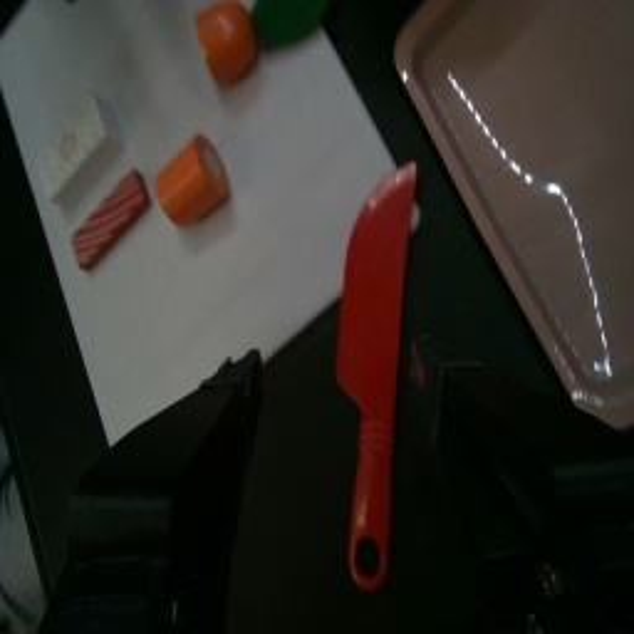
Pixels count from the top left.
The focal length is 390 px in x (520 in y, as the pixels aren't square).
Operator: How far should the jaws open to grab the salmon at (110, 219)?
[A] 29 millimeters
[B] 62 millimeters
[C] 13 millimeters
Robot: A
Operator: distance from camera to the red plastic toy knife at (375, 347)?
[A] 157 millimeters
[B] 247 millimeters
Robot: B
Operator: Let me check the distance from the salmon at (110, 219) to the red plastic toy knife at (375, 347).
[A] 79 millimeters
[B] 46 millimeters
[C] 233 millimeters
[D] 136 millimeters
Robot: C
